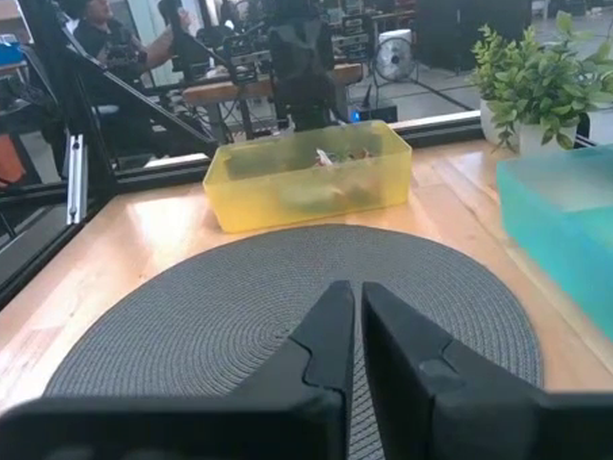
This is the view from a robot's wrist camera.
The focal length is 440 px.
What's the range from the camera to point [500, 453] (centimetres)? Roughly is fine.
4 centimetres
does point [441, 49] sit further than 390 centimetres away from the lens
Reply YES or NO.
YES
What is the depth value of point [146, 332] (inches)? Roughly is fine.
15 inches
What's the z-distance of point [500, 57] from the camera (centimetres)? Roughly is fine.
62 centimetres
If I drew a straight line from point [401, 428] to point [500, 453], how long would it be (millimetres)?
35 millimetres
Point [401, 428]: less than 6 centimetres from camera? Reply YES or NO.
NO
